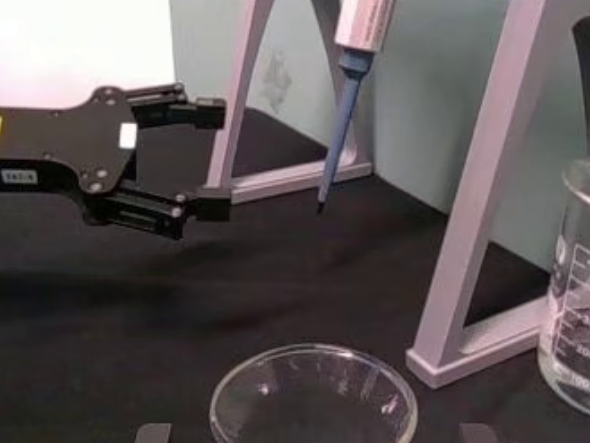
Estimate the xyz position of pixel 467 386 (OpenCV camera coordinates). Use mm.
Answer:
(95, 91, 390)

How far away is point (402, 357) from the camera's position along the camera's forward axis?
41.4 cm

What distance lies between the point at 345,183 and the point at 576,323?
0.323 meters

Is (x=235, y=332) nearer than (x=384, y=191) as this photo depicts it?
Yes

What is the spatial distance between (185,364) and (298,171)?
11.32 inches

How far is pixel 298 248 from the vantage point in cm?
53.7

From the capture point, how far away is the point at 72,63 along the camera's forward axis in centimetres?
108.5

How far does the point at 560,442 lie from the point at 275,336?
0.556ft

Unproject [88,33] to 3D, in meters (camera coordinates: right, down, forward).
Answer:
(-0.316, -0.289, 1.075)

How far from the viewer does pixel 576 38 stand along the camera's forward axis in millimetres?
368

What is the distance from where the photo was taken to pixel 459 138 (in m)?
0.567

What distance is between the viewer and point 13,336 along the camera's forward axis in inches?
16.89

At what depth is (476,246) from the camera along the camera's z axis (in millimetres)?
365

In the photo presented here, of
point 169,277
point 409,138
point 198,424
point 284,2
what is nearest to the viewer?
point 198,424

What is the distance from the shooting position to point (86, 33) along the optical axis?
107.4cm

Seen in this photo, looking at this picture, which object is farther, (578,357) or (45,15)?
(45,15)

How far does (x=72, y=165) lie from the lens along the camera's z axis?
0.359 metres

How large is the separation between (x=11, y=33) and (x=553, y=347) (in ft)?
3.033

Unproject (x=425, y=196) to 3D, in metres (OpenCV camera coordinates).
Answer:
(0.114, -0.022, 0.620)

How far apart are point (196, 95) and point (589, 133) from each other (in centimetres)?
76.5

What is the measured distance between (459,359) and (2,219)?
39.1cm

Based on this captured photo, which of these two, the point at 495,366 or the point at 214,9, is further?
the point at 214,9

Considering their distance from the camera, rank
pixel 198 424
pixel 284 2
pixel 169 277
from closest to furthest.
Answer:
pixel 198 424, pixel 169 277, pixel 284 2
